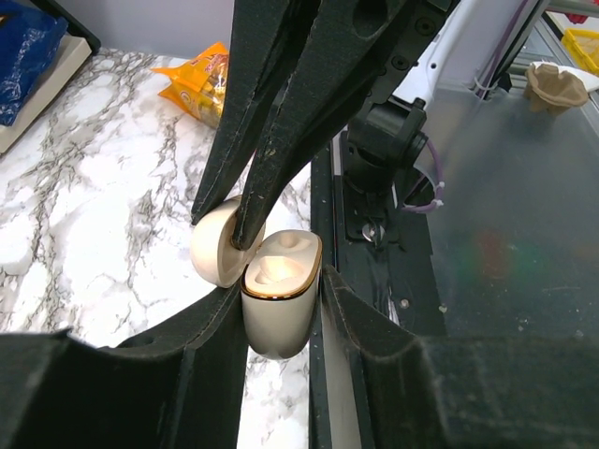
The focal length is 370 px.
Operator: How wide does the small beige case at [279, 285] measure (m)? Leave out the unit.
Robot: 0.022
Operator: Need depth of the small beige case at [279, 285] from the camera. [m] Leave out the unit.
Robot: 0.108
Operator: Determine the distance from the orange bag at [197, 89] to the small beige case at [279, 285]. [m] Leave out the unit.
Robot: 0.461
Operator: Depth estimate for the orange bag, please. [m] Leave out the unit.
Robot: 0.497
